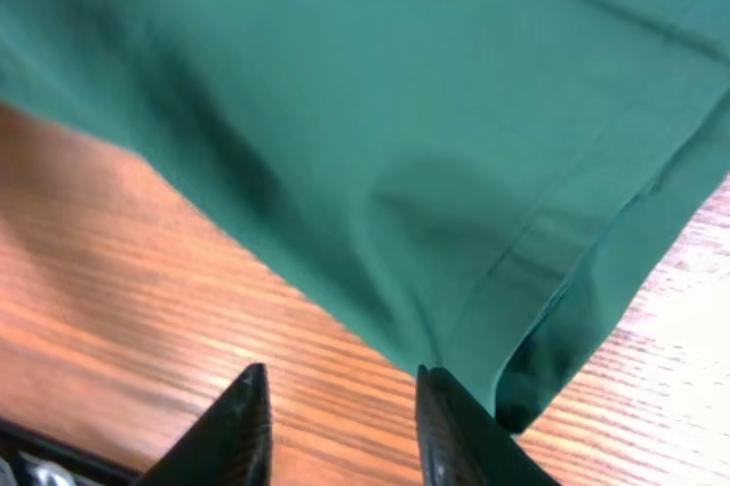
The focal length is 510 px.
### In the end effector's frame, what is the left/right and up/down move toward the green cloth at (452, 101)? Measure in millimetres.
Right: 35 mm / up: 27 mm

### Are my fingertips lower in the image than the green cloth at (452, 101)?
Yes

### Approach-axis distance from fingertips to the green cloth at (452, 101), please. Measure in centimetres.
11.4 cm

